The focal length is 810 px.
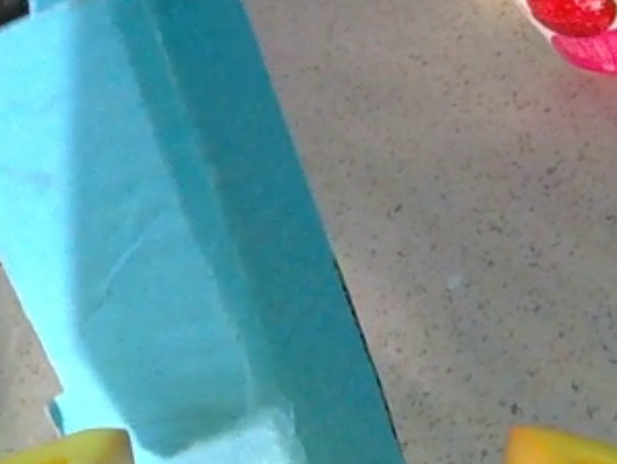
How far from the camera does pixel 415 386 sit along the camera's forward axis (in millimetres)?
372

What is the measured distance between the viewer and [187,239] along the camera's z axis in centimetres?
9.6

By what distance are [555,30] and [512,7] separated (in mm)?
95

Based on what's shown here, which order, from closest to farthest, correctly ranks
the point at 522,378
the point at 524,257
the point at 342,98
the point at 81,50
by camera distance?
1. the point at 81,50
2. the point at 522,378
3. the point at 524,257
4. the point at 342,98

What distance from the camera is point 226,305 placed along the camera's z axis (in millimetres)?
99

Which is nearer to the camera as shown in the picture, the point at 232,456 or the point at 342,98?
the point at 232,456

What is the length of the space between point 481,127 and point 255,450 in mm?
351

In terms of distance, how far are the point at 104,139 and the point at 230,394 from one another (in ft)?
0.114

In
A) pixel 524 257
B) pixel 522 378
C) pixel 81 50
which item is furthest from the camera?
pixel 524 257

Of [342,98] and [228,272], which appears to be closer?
[228,272]

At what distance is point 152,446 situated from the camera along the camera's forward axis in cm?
10.6

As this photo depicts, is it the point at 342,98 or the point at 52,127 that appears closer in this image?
the point at 52,127

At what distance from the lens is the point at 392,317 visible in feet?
1.312

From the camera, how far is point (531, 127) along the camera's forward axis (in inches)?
16.14

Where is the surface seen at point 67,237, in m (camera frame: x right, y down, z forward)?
(-0.030, 0.001, 0.100)

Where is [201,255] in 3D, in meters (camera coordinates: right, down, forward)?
(-0.013, 0.003, 0.097)

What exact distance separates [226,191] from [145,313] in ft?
0.059

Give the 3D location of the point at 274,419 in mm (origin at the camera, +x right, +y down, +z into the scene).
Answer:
(-4, 23, 102)

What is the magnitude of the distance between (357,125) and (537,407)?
8.74 inches

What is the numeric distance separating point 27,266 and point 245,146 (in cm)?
3.1

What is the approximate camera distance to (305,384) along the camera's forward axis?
105 mm

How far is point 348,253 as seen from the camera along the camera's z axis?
0.442m

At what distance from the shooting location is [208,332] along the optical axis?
3.92 inches
